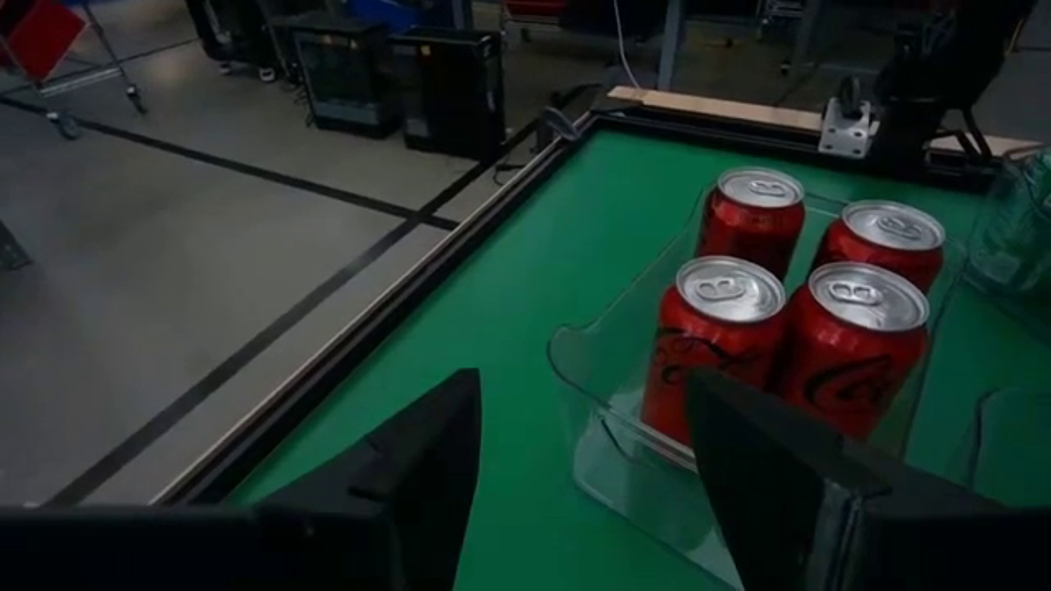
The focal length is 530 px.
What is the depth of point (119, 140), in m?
3.012
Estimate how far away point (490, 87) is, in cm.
248.8
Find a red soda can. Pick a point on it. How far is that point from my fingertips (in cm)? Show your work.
Where the fingertips would meet: pixel (578, 393), depth ≈ 11.0 cm
Red soda can: pixel (720, 325), depth ≈ 26.0 cm
Ahead = object depth - fingertip depth = 26.0 - 11.0 = 15.0 cm
Right of the fingertips ≈ 8.3 cm
Down from the fingertips ≈ -0.7 cm
Total distance = √(ahead² + right² + down²) = √(15.0² + 8.3² + (-0.7)²) = 17.2 cm
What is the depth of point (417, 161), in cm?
267.4
